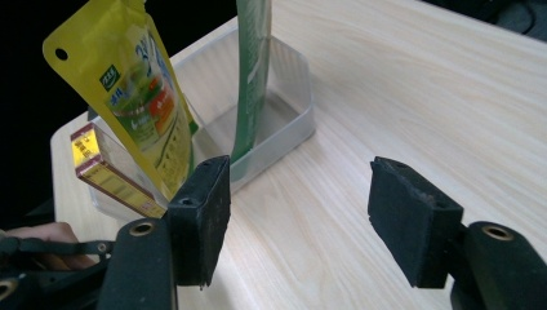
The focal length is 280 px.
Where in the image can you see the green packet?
(253, 71)

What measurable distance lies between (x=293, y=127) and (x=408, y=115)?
0.132 meters

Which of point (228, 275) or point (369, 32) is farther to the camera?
point (369, 32)

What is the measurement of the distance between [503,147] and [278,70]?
0.811 feet

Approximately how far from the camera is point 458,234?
7.0 centimetres

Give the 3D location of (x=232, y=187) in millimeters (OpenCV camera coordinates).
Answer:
(-44, 36, 306)

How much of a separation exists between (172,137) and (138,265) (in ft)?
0.761

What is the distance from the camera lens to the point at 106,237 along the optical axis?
33.9 centimetres

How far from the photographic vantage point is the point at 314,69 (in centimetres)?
39.8

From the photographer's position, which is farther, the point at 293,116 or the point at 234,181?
the point at 293,116

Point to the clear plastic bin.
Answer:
(284, 122)

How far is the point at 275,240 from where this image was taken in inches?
10.84

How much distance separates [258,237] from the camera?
28.3cm

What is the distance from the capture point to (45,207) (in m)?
1.118

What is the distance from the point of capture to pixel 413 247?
76 millimetres

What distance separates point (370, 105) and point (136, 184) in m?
0.267

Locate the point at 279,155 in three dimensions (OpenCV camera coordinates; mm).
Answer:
(7, 1, 316)

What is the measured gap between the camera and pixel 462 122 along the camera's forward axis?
288 mm

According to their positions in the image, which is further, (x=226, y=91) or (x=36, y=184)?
(x=36, y=184)
